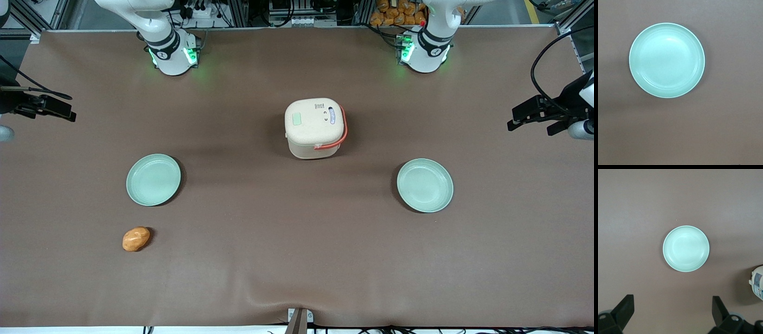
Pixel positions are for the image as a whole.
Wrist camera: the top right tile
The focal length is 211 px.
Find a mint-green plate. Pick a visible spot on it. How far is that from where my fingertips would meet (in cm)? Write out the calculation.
Where the fingertips would meet: pixel (671, 163), depth ~ 15.5 cm
Mint-green plate: pixel (666, 60), depth ~ 56.2 cm
Ahead = object depth - fingertip depth = 56.2 - 15.5 = 40.7 cm
Right of the fingertips ~ -3.7 cm
Down from the fingertips ~ -13.5 cm
Distance = sqrt(ahead**2 + right**2 + down**2) = sqrt(40.7**2 + (-3.7)**2 + (-13.5)**2) = 43.0 cm
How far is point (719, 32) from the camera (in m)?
0.551
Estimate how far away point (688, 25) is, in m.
0.544
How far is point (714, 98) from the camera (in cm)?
60.5
